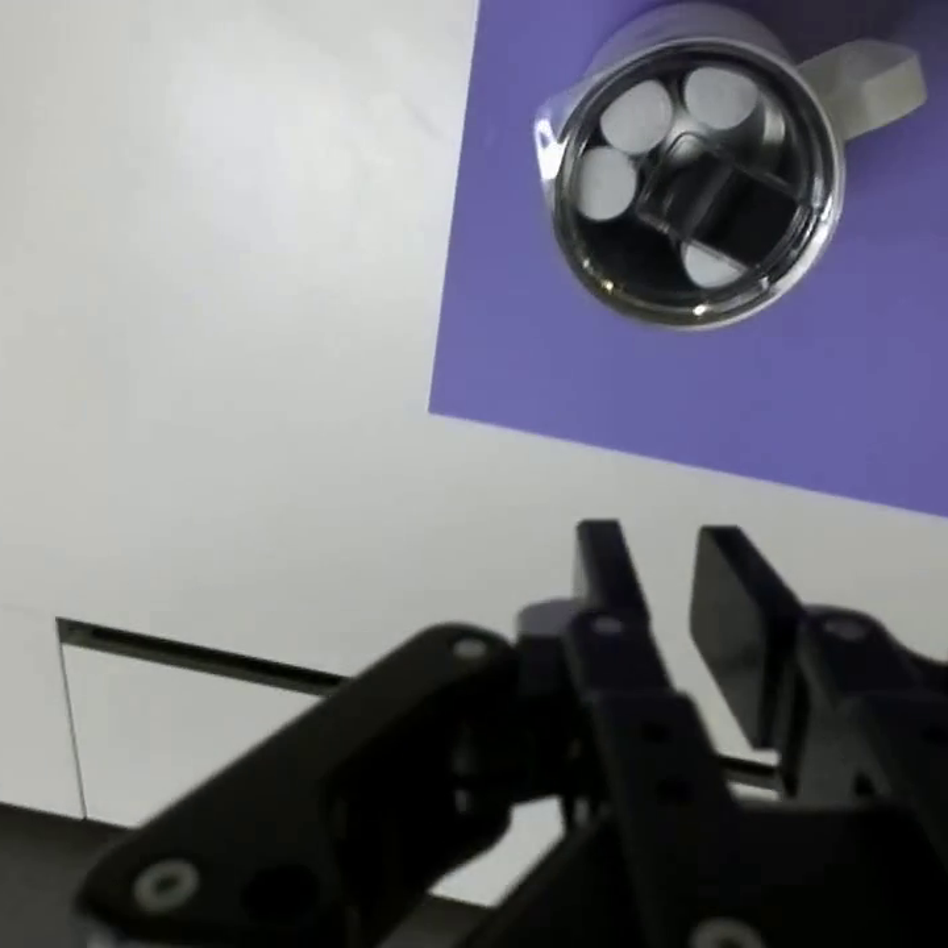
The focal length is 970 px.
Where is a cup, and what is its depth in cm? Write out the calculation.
Position in the image: (735, 212)
Opposite edges: (592, 65), (835, 227)
Apparent size = √((835 - 592)² + (227 - 65)²) = 292 px
Real size ≈ 8.5 cm
Distance = focal length · real size / apparent size = 970 · 8.5 / 292 = 28.2 cm
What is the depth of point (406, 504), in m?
0.48
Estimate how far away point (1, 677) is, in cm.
58.7
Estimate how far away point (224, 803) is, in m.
0.09
